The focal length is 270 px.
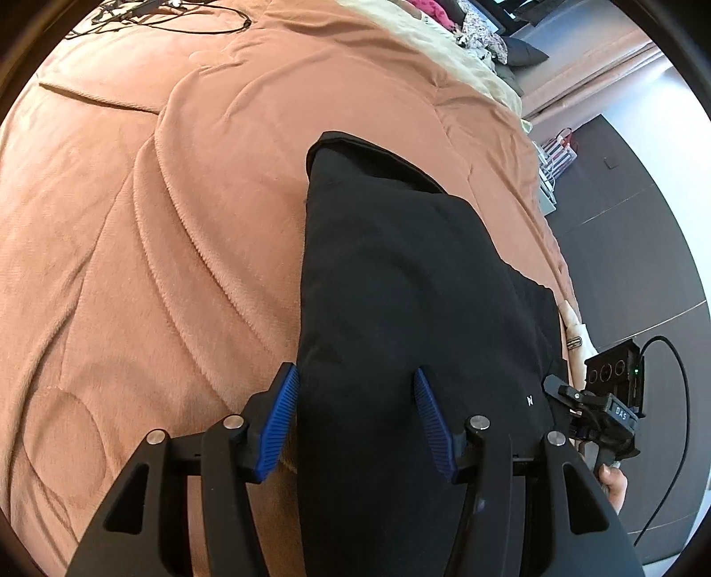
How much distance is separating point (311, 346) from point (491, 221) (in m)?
0.368

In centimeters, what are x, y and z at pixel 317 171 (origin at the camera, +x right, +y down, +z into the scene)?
(-2.5, -9.1, 17.5)

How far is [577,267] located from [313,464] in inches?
66.39

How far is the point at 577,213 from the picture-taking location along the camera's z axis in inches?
45.48

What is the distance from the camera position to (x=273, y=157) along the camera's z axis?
7.06 inches

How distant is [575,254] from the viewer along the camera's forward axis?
1.175 m

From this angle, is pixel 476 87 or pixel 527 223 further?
pixel 476 87

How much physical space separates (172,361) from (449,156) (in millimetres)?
442

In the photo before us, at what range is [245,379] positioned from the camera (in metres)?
0.121

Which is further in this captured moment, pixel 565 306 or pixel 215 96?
pixel 565 306

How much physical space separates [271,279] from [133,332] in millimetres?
80

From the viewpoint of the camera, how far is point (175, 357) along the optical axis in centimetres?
10.5

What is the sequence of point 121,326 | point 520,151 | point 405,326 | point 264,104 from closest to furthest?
point 121,326 → point 405,326 → point 264,104 → point 520,151

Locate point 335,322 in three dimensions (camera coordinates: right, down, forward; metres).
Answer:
(-0.008, 0.010, 0.130)

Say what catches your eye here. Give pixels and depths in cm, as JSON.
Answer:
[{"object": "black garment", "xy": [400, 284], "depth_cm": 14.8}, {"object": "brown bed cover", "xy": [155, 221], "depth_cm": 11.7}]

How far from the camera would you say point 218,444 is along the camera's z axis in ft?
0.204

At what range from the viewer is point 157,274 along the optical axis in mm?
111

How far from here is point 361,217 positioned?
15.6cm
